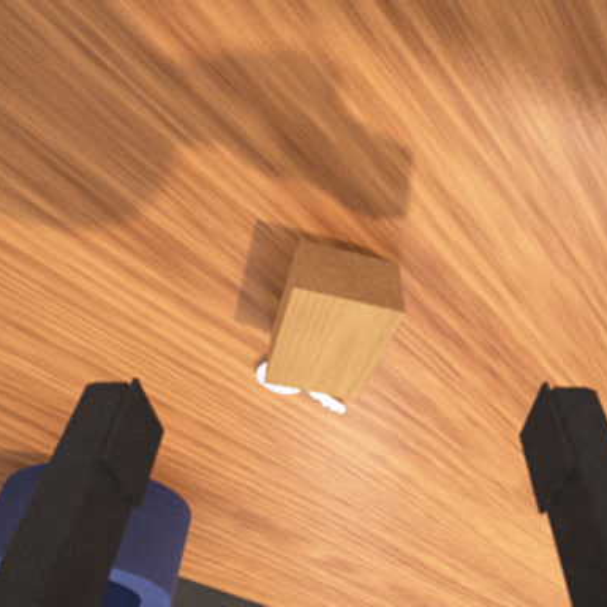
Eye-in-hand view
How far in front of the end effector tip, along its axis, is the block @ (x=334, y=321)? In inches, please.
around 1.6 inches
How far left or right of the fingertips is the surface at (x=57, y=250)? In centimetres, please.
left: 9.9 centimetres
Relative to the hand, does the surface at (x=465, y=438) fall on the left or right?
right
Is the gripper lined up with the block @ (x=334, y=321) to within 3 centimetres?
yep
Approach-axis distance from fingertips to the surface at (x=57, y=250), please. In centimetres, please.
around 6.4 centimetres
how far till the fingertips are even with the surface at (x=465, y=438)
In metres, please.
around 0.063 metres
